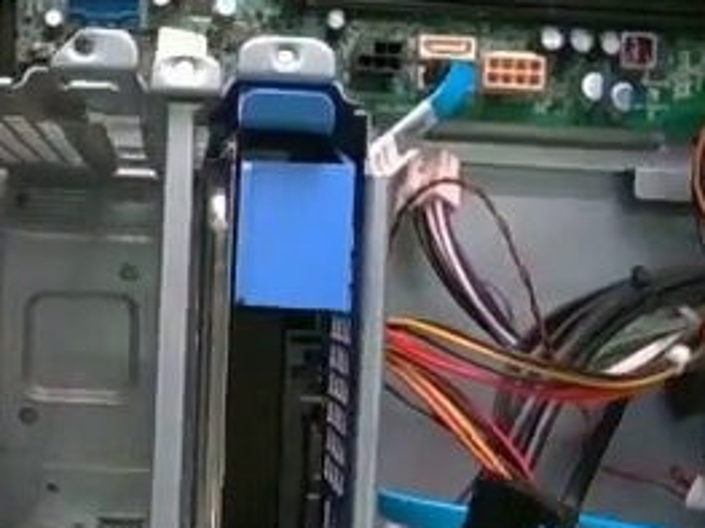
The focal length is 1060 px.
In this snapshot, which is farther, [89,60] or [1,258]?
[1,258]

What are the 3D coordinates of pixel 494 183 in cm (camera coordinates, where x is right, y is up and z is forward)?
(4.4, 2.5, 35.3)

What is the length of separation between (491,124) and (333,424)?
0.17 metres

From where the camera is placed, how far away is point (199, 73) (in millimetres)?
187

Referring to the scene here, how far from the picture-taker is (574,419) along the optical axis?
0.36m

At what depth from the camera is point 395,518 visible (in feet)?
0.81

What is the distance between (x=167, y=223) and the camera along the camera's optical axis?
0.19 metres

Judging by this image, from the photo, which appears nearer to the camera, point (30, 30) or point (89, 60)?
point (89, 60)

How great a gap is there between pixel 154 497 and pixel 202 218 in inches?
2.06

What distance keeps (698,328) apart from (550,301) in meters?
0.05

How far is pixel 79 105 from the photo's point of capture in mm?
210

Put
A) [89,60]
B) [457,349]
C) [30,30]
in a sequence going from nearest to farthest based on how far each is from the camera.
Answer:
1. [89,60]
2. [457,349]
3. [30,30]

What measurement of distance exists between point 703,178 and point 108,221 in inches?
7.23

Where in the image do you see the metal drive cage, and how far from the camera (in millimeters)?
[60,365], 332 millimeters

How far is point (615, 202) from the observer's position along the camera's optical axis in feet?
1.18

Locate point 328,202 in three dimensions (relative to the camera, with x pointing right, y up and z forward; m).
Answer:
(-0.005, 0.011, 0.191)

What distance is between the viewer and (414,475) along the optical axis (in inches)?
13.77

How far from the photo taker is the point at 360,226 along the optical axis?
20.3cm
